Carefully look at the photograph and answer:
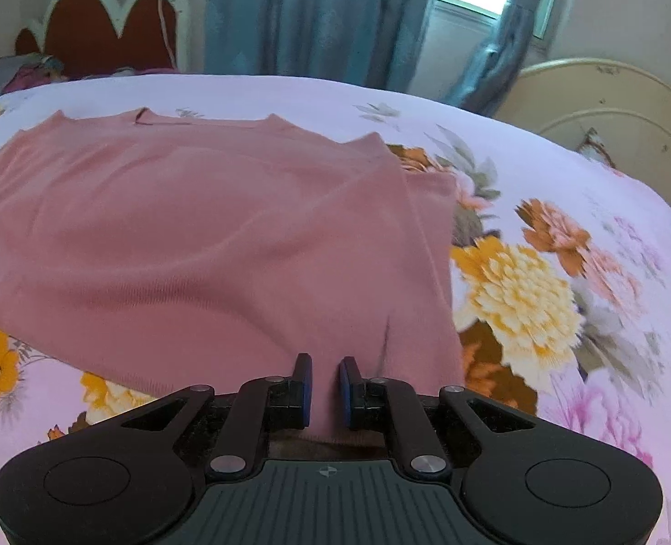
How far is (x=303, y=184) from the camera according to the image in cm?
21.6

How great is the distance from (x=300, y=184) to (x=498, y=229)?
17.2cm

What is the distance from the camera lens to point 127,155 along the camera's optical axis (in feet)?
0.70

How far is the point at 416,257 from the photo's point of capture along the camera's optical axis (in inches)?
7.62

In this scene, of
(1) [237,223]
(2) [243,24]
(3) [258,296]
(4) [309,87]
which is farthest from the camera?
(2) [243,24]

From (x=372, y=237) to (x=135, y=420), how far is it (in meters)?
0.16

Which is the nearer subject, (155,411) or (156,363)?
(155,411)

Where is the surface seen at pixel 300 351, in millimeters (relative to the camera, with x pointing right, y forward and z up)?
(-15, 142, -34)

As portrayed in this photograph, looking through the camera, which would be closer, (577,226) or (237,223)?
(237,223)

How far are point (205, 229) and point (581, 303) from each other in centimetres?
28.2

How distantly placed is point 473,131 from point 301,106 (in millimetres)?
229

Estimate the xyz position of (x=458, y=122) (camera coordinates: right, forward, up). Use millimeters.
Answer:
(170, 414, 207)

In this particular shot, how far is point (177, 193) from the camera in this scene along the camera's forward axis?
0.20 m

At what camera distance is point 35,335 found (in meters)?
0.12

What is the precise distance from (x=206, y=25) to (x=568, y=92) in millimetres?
1444

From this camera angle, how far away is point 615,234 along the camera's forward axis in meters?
0.31

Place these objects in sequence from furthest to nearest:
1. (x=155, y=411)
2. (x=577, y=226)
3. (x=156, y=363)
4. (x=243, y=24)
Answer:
(x=243, y=24), (x=577, y=226), (x=156, y=363), (x=155, y=411)

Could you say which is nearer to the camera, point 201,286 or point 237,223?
point 201,286

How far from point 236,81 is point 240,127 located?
190 mm

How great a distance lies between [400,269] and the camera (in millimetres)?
179

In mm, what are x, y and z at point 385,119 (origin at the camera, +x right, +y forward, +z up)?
(59, 369, 180)

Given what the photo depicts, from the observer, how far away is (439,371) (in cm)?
14.1

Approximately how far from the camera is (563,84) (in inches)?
37.26
